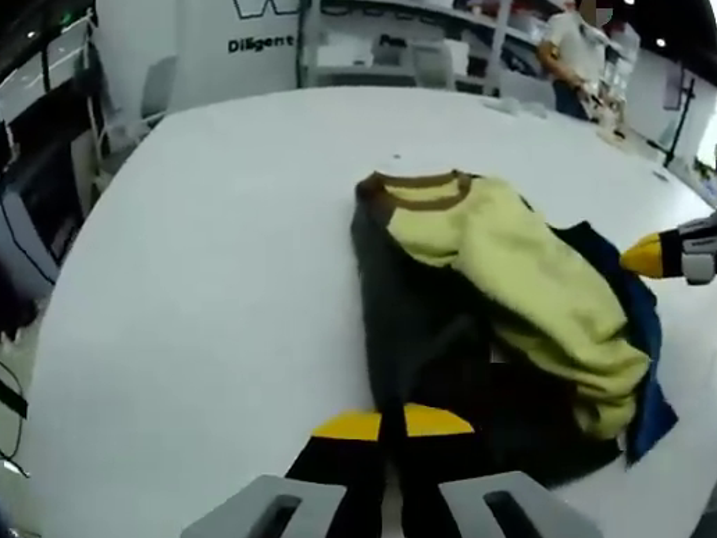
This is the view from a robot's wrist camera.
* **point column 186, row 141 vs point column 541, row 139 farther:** Point column 541, row 139
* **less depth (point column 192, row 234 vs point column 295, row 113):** Point column 192, row 234
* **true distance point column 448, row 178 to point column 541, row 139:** 19.4 inches
